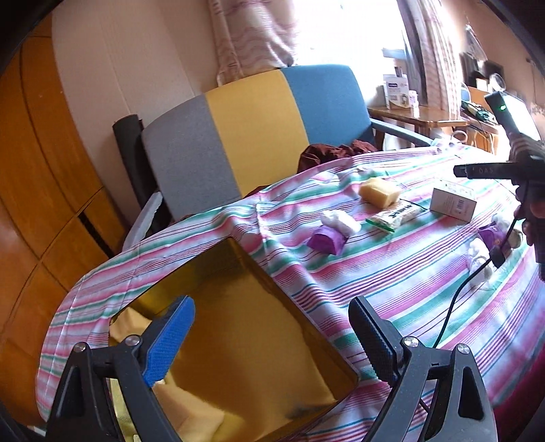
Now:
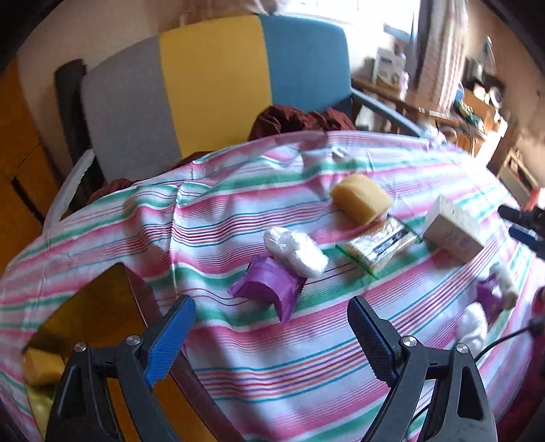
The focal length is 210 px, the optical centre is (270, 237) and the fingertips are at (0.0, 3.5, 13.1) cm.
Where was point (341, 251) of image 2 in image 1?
[369, 223]
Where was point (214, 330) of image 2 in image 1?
[294, 267]
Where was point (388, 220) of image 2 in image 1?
[401, 202]
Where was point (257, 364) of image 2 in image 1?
[323, 287]
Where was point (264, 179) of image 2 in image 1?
[315, 192]
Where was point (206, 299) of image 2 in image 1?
[288, 253]
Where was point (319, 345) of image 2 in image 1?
[363, 272]
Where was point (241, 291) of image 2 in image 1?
[310, 243]
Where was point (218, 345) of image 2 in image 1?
[298, 274]
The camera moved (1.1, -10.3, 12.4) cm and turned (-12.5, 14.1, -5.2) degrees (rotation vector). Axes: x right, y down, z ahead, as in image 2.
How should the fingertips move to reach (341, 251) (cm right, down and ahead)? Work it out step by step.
In image 1: (369, 223)
Lens distortion: small
Without the rotation = (369, 223) rotated by (12.5, -14.1, 5.2) degrees = (316, 185)
Disparity in y = 185 - 251 = -66 px
Pixels from centre = 185 - 237 = -52 px
Depth = (focal length · move down - pixels from centre · move ahead) / disparity = (210 · (-10.3) - (-52) · 12.4) / (-66) = (-2163 - (-644.8)) / (-66) = -1518.2 / (-66) = 23.0 cm
Right of the camera ≈ 8.0 cm
Down from the camera ≈ 1.6 cm
From the fingertips = (right, down, depth) - fingertips = (8.0, 1.6, 23.0) - (0.0, 3.5, 13.1) = (8.0, -1.9, 9.9) cm
If I closed now, would that point be between the fingertips? no
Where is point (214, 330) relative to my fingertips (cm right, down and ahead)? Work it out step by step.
In image 1: (294, 267)
Lens distortion: too large to triangulate
Estimated depth ≈ 16.3 cm
Right of the camera ≈ -4.8 cm
Down from the camera ≈ 8.0 cm
From the fingertips = (right, down, depth) - fingertips = (-4.8, 8.0, 16.3) - (0.0, 3.5, 13.1) = (-4.8, 4.5, 3.2) cm
If I closed now, would that point be between the fingertips? no
